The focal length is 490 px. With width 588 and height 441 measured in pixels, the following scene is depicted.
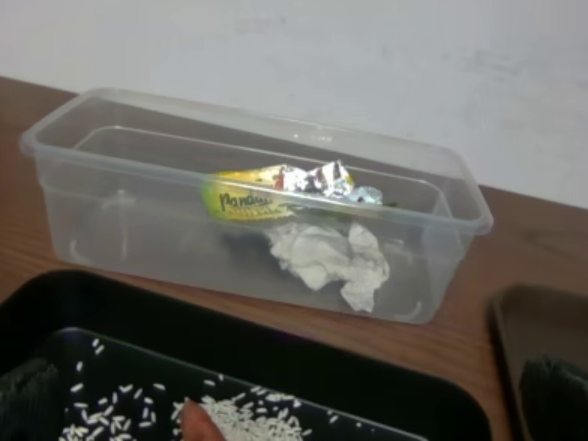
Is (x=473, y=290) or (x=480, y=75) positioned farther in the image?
(x=480, y=75)

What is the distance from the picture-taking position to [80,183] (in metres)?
0.32

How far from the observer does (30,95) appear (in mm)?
629

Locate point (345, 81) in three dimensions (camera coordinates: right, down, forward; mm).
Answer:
(61, -165, 578)

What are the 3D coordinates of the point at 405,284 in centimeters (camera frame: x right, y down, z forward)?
(7.8, 4.5, 34.4)

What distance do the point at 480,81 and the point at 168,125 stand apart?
0.35 metres

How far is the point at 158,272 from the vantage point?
0.36 meters

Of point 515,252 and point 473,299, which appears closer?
point 473,299

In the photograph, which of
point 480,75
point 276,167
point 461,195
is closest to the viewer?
point 461,195

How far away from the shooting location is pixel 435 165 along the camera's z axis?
413 millimetres

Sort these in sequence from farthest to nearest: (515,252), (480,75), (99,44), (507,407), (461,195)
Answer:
(99,44) → (480,75) → (515,252) → (461,195) → (507,407)

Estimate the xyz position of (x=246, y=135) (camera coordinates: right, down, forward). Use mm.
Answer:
(-41, -74, 422)

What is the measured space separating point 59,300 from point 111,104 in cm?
18.8

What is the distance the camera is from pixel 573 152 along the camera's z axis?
563 mm

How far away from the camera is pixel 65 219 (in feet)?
1.12

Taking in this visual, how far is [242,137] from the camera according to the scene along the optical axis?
42.2 cm

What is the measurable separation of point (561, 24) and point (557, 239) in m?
0.23

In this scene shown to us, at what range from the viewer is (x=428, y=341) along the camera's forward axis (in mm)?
357

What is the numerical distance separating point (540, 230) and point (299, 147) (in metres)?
0.29

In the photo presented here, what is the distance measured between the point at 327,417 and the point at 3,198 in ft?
1.10

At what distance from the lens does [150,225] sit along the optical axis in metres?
0.33

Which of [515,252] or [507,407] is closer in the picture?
[507,407]

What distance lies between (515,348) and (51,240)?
0.35 m
